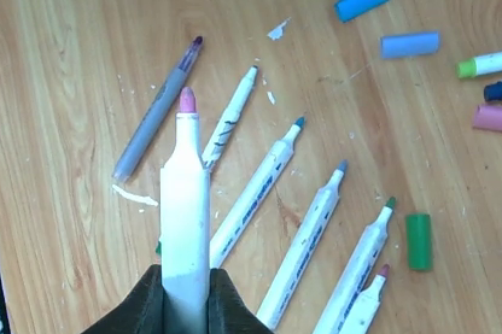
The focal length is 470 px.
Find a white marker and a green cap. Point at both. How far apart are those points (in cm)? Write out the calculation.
White marker: at (270, 311), depth ≈ 27.0 cm
Green cap: at (419, 222), depth ≈ 25.5 cm
Gap in the image plane ≈ 9.4 cm
Depth gap = 27.0 - 25.5 = 1.5 cm
Distance = √(gap in the image plane² + depth gap²) = √(9.4² + 1.5²) = 9.5 cm
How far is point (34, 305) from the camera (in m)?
0.319
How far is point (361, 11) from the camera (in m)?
0.276
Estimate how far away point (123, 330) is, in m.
0.094
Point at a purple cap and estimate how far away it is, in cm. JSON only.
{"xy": [491, 118], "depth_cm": 25.1}
